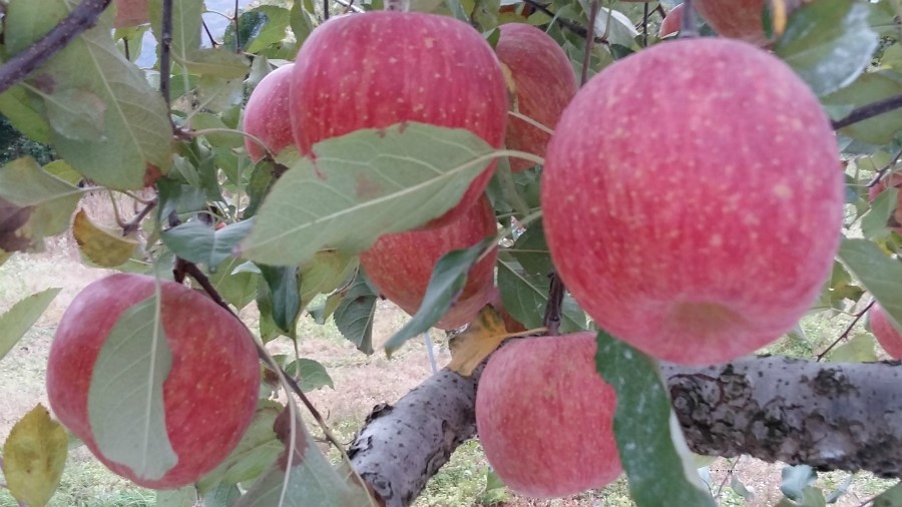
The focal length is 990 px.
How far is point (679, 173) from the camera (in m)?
0.259
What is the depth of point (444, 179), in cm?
30.0
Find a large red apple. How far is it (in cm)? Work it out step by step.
Pixel: (695, 200)
Edge pixels: (689, 363), (701, 38)
Size in the image = √((701 - 689)² + (363 - 38)²) = 325 px
Real size ≈ 8.7 cm
Distance = focal length · real size / size in the image = 990 · 8.7 / 325 = 26.5 cm
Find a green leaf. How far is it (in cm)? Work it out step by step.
Pixel: (364, 189)
Edge pixels: (242, 243), (484, 141)
Size in the image = √((484 - 242)² + (243 - 141)²) = 263 px
Real size ≈ 7.7 cm
Distance = focal length · real size / size in the image = 990 · 7.7 / 263 = 29.0 cm
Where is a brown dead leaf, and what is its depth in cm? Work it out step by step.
Pixel: (101, 242)
Edge pixels: (72, 224), (127, 260)
Size in the image = √((127 - 72)² + (260 - 224)²) = 66 px
Real size ≈ 2.7 cm
Distance = focal length · real size / size in the image = 990 · 2.7 / 66 = 40.5 cm
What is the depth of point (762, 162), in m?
0.256
